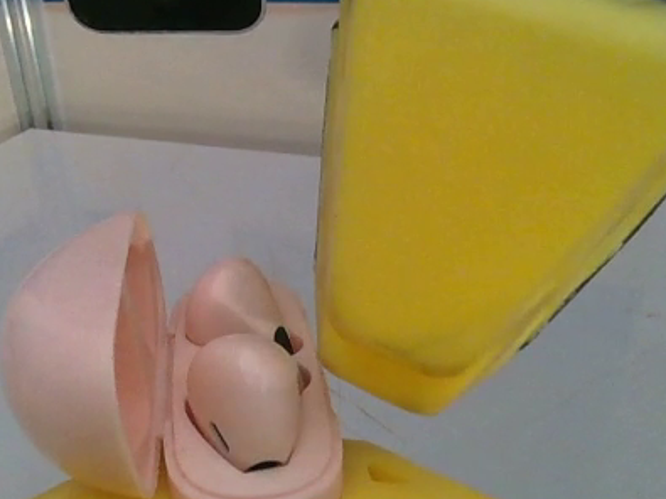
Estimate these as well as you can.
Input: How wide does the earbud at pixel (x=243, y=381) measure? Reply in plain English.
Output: Approximately 1.3 cm.
